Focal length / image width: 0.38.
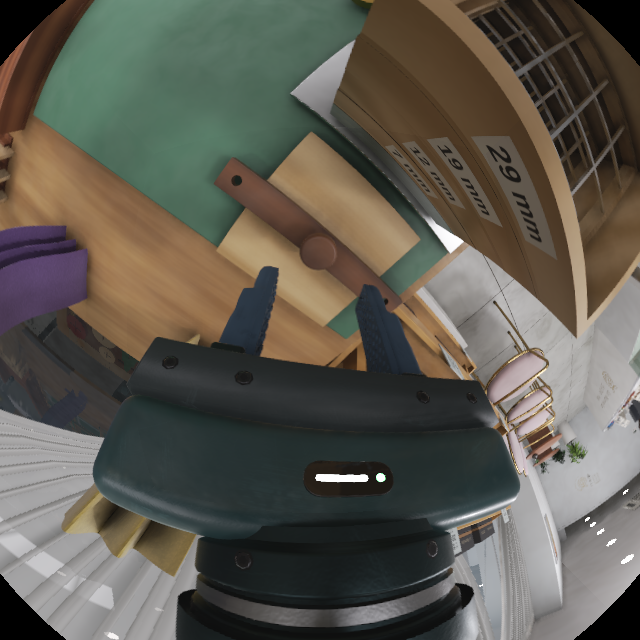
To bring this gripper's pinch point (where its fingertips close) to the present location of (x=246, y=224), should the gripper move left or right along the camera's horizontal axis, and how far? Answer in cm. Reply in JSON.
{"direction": "left", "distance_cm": 7.0}

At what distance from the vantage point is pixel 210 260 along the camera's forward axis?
0.26 metres

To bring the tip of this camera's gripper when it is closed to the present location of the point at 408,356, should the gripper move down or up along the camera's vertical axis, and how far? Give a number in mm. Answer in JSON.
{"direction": "down", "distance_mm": 35}

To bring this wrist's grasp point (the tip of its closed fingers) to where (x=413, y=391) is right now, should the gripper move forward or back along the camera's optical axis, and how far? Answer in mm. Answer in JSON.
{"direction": "back", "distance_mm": 85}

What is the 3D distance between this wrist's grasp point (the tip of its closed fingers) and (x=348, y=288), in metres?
0.10

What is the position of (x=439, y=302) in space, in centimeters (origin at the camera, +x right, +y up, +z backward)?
(69.2, 10.1, -130.8)

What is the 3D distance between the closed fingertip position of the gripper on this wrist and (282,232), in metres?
0.09

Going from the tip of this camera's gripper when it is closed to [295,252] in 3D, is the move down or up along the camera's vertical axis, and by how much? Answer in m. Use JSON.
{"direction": "up", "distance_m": 0.048}

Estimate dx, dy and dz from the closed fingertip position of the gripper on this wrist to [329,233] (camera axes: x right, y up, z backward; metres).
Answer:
(0.009, 0.060, -0.065)

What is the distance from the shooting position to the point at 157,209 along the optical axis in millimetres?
218

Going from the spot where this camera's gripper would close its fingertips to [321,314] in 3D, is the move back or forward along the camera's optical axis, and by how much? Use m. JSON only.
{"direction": "forward", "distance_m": 0.130}

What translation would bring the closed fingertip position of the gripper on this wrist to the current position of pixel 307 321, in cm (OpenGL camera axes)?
(-1.5, -2.1, -16.4)

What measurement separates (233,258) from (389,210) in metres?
0.16

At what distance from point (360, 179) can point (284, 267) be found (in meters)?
0.12

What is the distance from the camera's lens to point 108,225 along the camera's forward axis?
219 millimetres

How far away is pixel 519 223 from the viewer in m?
0.07

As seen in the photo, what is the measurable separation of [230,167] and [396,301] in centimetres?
21.4

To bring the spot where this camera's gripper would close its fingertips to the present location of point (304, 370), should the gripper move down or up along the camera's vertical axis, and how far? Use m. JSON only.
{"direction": "down", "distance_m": 0.033}

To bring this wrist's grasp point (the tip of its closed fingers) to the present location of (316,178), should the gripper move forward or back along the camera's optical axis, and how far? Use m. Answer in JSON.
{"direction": "forward", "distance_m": 0.043}

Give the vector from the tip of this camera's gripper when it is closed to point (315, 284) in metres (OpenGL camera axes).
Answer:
(-0.004, 0.018, -0.107)
